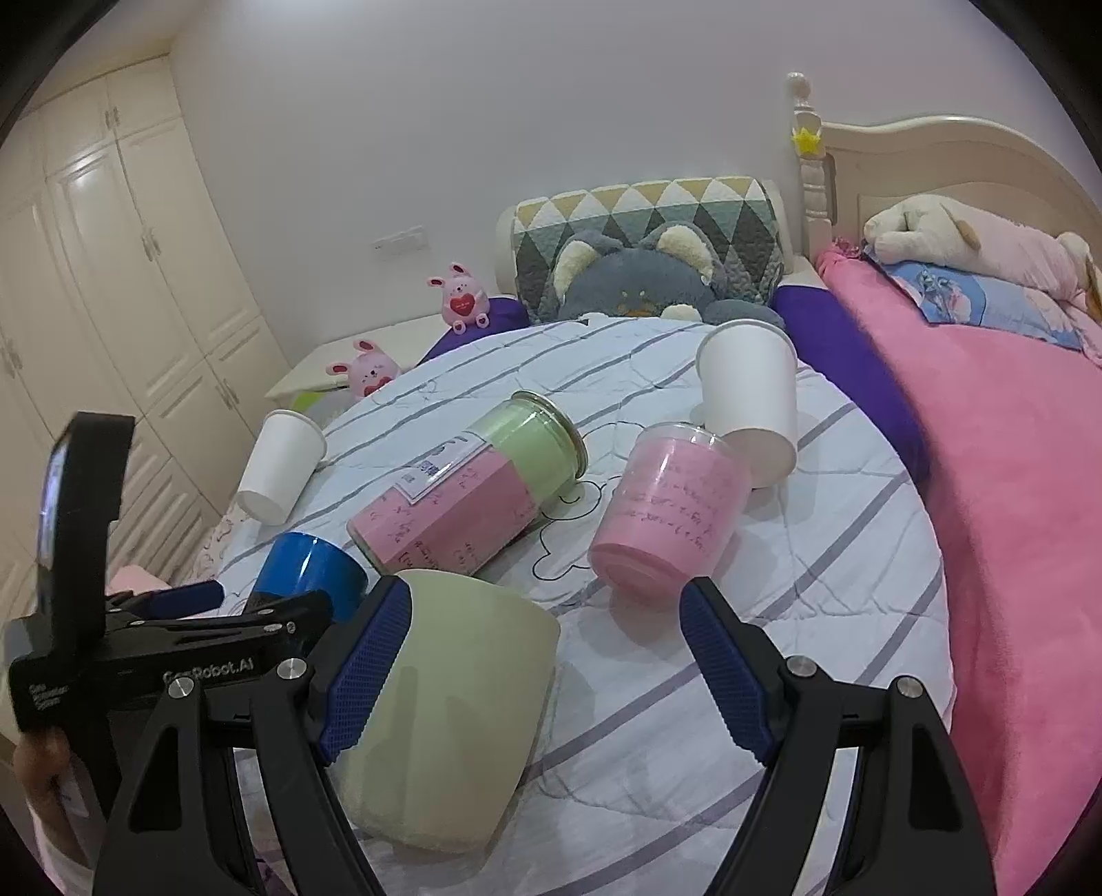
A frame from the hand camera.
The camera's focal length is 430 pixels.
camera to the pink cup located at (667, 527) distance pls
6.6 inches
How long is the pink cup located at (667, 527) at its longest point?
3.3 inches
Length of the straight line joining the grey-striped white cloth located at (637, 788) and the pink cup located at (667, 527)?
4.4 inches
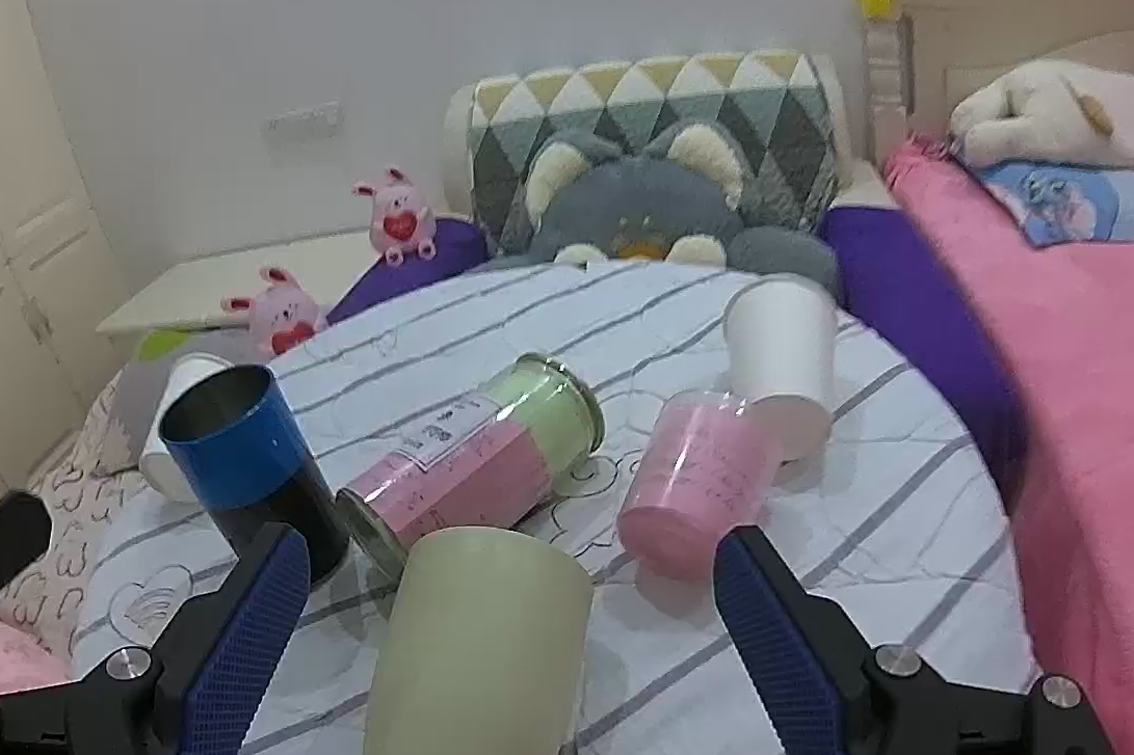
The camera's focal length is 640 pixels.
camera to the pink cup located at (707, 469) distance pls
10.4 inches
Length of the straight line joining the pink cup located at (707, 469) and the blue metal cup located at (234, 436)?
8.2 inches
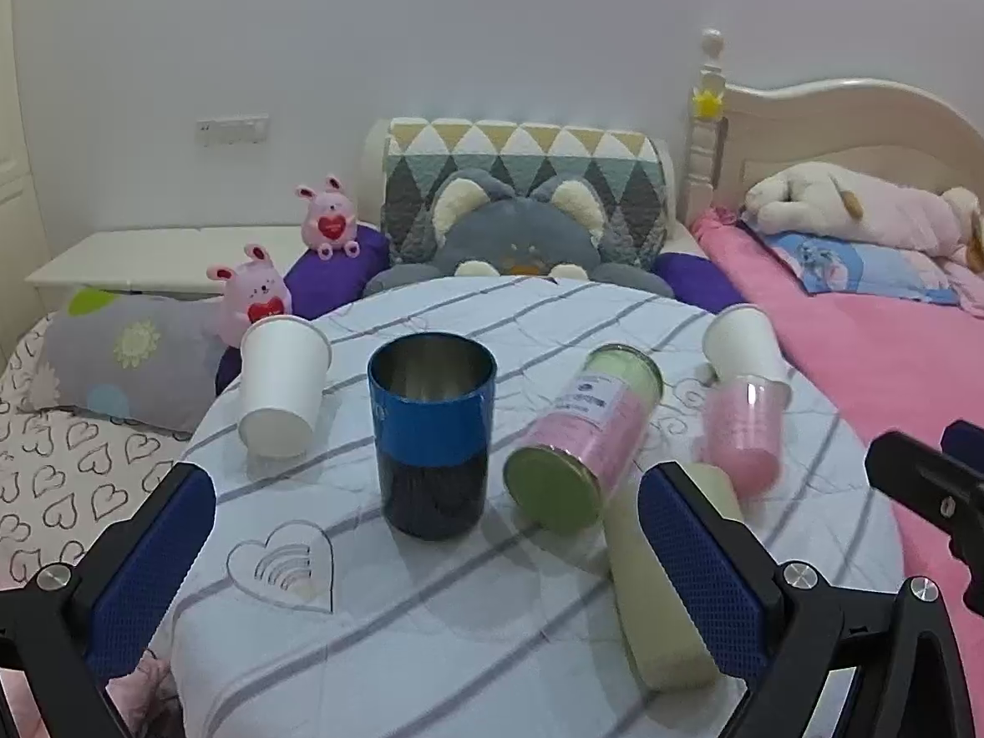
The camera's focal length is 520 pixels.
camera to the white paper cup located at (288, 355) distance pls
14.2 inches
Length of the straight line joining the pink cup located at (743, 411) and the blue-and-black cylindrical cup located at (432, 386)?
8.4 inches
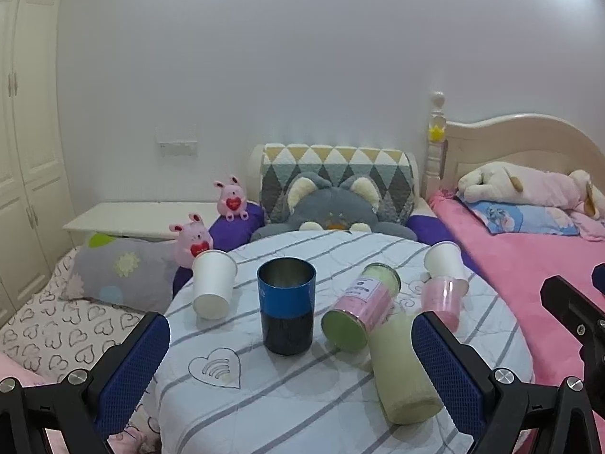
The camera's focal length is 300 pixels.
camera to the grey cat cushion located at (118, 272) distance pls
41.3 inches
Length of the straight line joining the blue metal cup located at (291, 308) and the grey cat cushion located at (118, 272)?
39.9 inches
